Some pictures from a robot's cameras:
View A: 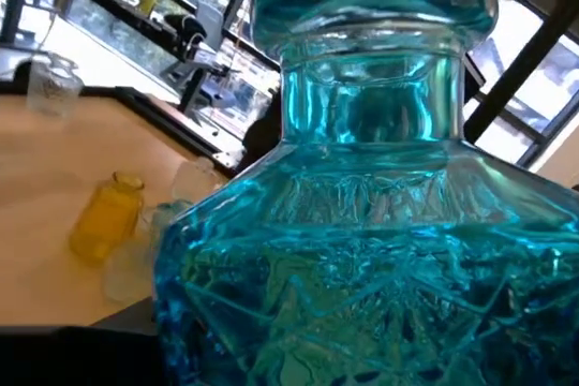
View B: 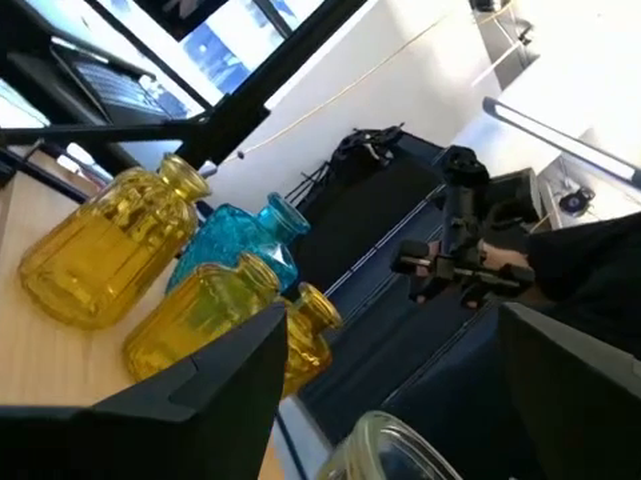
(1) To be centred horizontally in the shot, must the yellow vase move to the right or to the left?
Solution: right
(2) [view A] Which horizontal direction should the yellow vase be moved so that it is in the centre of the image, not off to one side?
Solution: right
